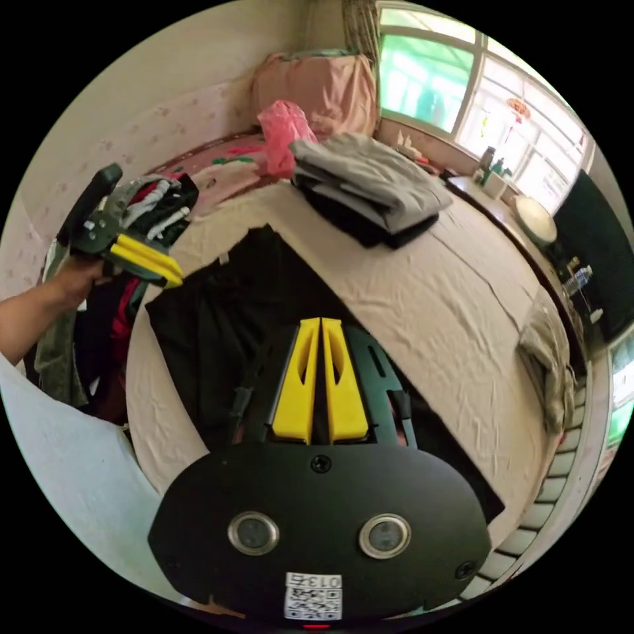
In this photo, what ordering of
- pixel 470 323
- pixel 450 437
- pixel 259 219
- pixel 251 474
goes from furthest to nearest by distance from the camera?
pixel 259 219
pixel 470 323
pixel 450 437
pixel 251 474

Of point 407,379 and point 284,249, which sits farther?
point 284,249

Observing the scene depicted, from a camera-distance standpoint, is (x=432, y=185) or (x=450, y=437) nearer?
(x=450, y=437)

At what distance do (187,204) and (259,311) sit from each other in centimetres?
49.8

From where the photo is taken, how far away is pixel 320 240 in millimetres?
352

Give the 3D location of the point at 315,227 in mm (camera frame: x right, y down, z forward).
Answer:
(-5, -201, 369)

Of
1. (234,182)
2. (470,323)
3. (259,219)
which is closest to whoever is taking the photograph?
(470,323)

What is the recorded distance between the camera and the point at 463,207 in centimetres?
52.8

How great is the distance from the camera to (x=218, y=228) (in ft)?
1.17

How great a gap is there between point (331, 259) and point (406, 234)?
0.614ft

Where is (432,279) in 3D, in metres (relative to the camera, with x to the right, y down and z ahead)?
(0.239, -0.086, 0.336)

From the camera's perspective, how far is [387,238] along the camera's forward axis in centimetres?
34.1

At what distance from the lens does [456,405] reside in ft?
0.78

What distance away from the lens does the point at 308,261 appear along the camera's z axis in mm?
327

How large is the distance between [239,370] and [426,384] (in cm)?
28.1

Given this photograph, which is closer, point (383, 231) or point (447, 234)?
point (383, 231)

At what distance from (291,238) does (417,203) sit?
10.13 inches

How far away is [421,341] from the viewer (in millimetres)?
279

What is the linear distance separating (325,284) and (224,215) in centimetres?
32.2

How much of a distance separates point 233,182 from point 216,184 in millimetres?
96

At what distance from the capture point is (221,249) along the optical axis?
33.0 centimetres

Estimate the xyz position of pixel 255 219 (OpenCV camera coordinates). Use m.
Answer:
(-0.142, -0.231, 0.371)

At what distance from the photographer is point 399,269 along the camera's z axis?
0.34 meters
